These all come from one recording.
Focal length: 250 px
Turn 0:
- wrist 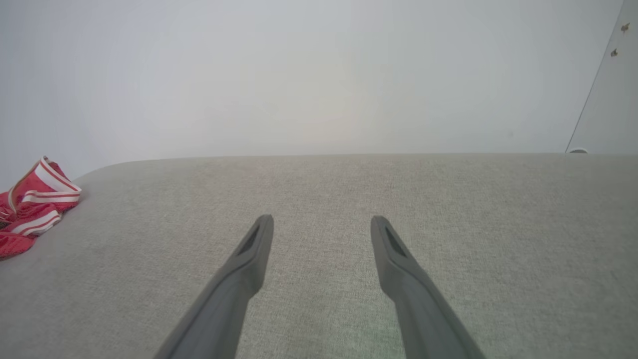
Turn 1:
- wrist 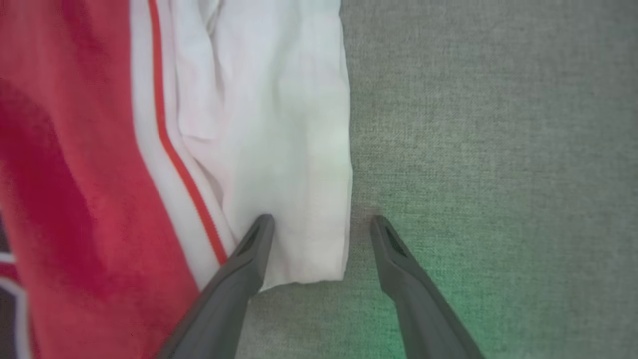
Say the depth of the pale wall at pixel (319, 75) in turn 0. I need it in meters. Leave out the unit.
0.473
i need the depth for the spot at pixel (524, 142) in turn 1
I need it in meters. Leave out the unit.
0.088
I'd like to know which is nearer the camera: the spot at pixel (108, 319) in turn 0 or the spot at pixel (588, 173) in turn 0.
spot at pixel (108, 319) in turn 0
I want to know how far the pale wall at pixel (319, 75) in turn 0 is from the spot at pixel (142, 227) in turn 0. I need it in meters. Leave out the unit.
0.390
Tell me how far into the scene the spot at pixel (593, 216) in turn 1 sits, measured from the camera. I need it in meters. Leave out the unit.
0.082
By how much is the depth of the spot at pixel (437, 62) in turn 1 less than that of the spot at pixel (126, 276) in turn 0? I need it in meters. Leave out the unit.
0.117
